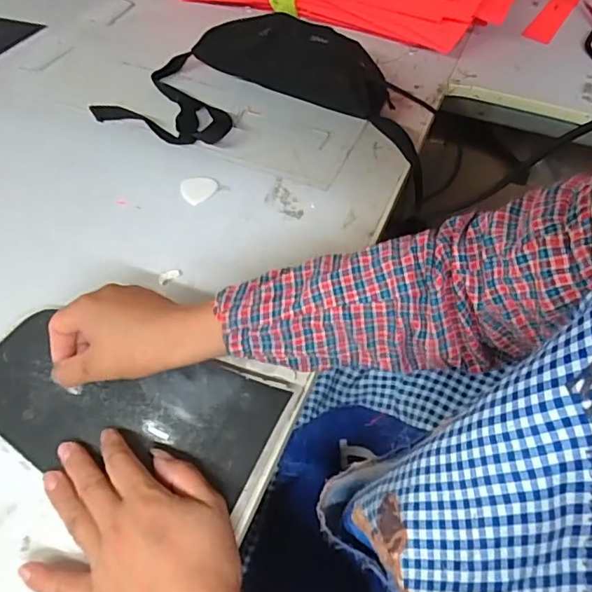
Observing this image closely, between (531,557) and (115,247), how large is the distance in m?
0.461

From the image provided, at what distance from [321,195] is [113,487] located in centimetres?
34.2

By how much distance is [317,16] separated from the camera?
76.0cm

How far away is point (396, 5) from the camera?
2.269 ft

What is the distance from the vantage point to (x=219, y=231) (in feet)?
1.817

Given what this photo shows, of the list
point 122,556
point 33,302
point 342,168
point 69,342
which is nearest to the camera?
point 122,556

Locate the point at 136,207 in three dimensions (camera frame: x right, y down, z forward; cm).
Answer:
(-17.8, -10.4, 58.2)

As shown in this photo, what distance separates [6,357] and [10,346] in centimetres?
1.0

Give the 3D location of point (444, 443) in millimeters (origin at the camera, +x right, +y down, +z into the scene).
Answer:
(89, 84, 313)

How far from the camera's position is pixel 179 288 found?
1.683ft

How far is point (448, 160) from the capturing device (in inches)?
55.66

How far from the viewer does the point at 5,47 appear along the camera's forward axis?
0.770 m

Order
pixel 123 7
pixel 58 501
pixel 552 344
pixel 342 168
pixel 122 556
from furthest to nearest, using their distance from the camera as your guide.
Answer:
pixel 123 7 → pixel 342 168 → pixel 58 501 → pixel 122 556 → pixel 552 344

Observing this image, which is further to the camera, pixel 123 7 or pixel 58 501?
pixel 123 7

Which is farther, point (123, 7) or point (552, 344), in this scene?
point (123, 7)

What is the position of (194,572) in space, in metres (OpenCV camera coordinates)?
(-0.059, 0.161, 0.343)

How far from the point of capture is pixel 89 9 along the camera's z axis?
2.706ft

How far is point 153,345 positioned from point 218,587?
15.6cm

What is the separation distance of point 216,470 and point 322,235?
0.248 m

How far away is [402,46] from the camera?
28.04 inches

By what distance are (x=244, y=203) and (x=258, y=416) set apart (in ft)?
0.813

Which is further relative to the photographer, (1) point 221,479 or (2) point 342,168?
(2) point 342,168

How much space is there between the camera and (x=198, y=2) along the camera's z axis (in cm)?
83.0
